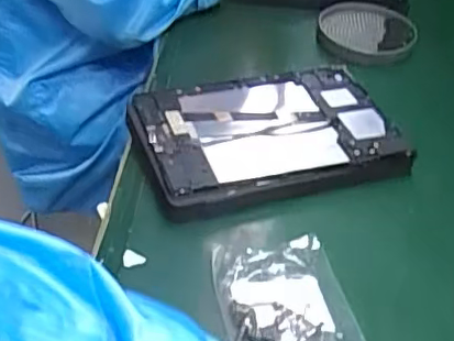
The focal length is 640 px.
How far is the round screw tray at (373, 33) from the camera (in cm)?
79.0
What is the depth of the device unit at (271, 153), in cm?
63.0
